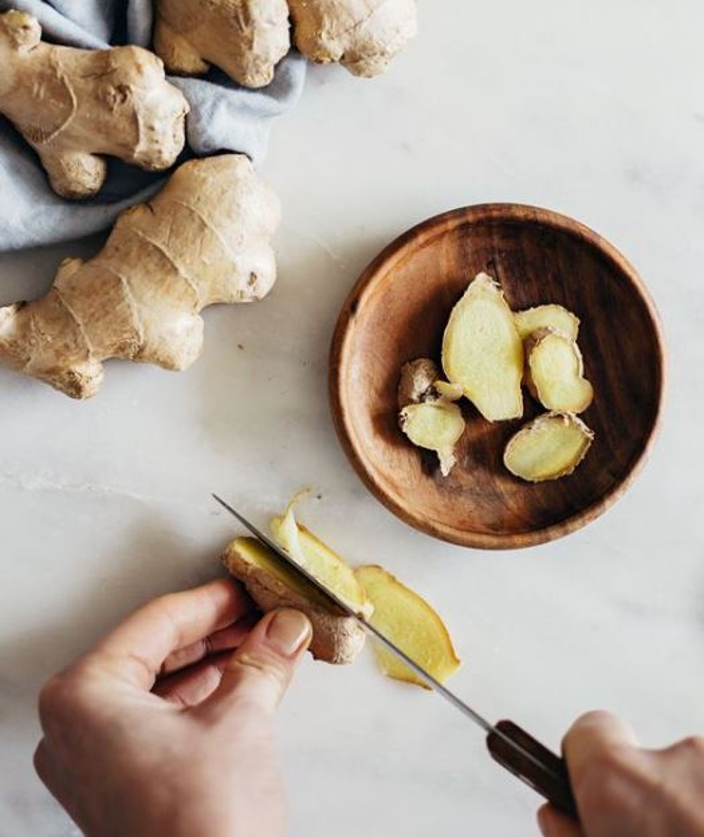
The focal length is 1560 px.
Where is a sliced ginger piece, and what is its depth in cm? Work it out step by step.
Position in the image: (486, 350)
Edges: (474, 279), (498, 420)
Size in pixels = sqrt((498 - 474)^2 + (420 - 279)^2) = 143 px
Physical size: about 5.6 cm
Distance from the camera = focal length * physical size / size in pixels = 1560 * 5.6 / 143 = 61.1 cm
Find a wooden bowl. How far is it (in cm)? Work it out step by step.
Position in the image: (416, 330)
Edges: (453, 542), (539, 209)
Size in pixels = sqrt((539 - 453)^2 + (542 - 209)^2) = 344 px
Physical size: about 13.6 cm
Distance from the camera = focal length * physical size / size in pixels = 1560 * 13.6 / 344 = 61.7 cm
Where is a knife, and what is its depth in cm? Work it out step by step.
Position in the image: (499, 733)
Edges: (215, 496), (577, 813)
Size in pixels = sqrt((577 - 215)^2 + (813 - 496)^2) = 481 px
Physical size: about 15.8 cm
Distance from the camera = focal length * physical size / size in pixels = 1560 * 15.8 / 481 = 51.2 cm
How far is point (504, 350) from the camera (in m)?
0.608
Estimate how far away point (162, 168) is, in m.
0.580
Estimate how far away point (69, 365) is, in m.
0.582
